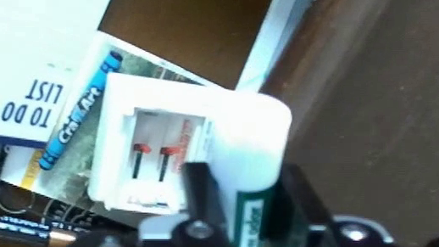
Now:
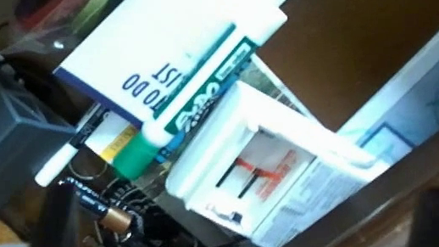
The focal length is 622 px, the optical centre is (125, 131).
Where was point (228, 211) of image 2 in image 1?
[151, 198]
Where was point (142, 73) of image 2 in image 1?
[15, 99]
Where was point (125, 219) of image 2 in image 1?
[71, 237]
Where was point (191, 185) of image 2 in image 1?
[110, 185]
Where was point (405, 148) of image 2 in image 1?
hidden
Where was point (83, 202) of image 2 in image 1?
[24, 235]
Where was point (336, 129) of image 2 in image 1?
[233, 84]
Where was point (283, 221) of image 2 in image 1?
hidden
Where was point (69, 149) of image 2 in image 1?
out of view
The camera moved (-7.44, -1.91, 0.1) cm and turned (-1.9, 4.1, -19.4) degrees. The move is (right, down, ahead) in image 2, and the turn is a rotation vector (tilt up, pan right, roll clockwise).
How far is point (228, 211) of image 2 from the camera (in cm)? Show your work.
In image 1: (151, 198)
Lens distortion: small
Corrected for the turn = (151, 198) rotated by (1.9, -4.1, 19.4) degrees = (87, 175)
Shift in x = 87 - 228 = -141 px
Pixels from centre = 87 - 125 = -38 px
Depth = (focal length * move right - pixels from centre * move ahead) / shift = (622 * (-7.44) - (-38) * 0.1) / (-141) = (-4627.68 - (-3.8)) / (-141) = -4623.88 / (-141) = 32.8 cm
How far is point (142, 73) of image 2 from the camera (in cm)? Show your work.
In image 1: (15, 99)
Lens distortion: small
Corrected for the turn = (15, 99) rotated by (1.9, -4.1, 19.4) degrees = (-10, 35)
Shift in x = -10 - 142 = -152 px
Pixels from centre = -10 - 125 = -135 px
Depth = (focal length * move right - pixels from centre * move ahead) / shift = (622 * (-7.44) - (-135) * 0.1) / (-152) = (-4627.68 - (-13.5)) / (-152) = -4614.18 / (-152) = 30.4 cm
